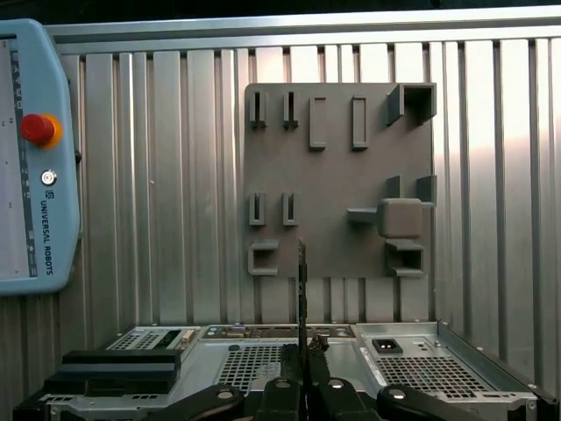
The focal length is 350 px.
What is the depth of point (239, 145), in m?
0.396
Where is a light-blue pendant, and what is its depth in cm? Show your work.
Pixel: (35, 158)
Edges: (39, 24), (39, 293)
Size in the image = 293 - 24 = 269 px
Actual size: about 28.8 cm
Depth = focal length * actual size / size in the image = 350 * 28.8 / 269 = 37.5 cm
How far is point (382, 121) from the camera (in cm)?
38.7
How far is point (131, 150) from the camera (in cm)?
39.9
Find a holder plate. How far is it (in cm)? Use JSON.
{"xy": [333, 175], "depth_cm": 38.8}
